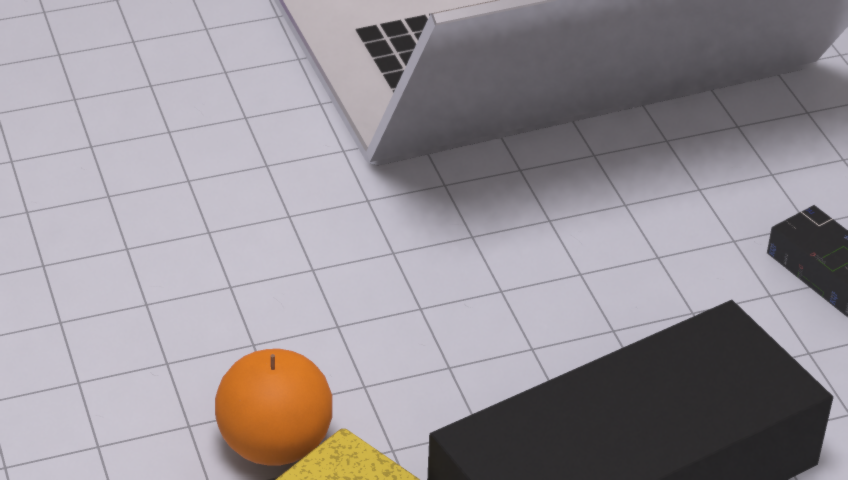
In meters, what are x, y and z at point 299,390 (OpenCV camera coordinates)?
(-0.070, 0.084, 1.162)

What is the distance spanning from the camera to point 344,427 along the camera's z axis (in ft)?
4.00

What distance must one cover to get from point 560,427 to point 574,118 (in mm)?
349

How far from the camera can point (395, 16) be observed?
150.8 cm

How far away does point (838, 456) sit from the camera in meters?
1.22

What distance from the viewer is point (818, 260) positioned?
51.41 inches

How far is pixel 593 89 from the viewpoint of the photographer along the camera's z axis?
1.40 meters

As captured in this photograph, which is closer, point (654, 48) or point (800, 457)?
point (800, 457)

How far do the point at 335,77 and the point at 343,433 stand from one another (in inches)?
13.96

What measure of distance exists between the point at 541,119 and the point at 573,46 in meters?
0.12

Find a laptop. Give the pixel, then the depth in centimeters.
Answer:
[537,60], 130.7 centimeters

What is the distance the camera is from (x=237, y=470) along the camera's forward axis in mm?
1193

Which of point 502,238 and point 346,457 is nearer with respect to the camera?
point 346,457

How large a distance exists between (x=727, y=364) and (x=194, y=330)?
32.8 cm

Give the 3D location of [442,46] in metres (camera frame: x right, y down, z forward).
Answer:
(0.011, -0.115, 1.234)

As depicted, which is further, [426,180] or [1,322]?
[426,180]

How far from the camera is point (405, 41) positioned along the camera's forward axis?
58.42 inches

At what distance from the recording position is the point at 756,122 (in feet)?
4.75
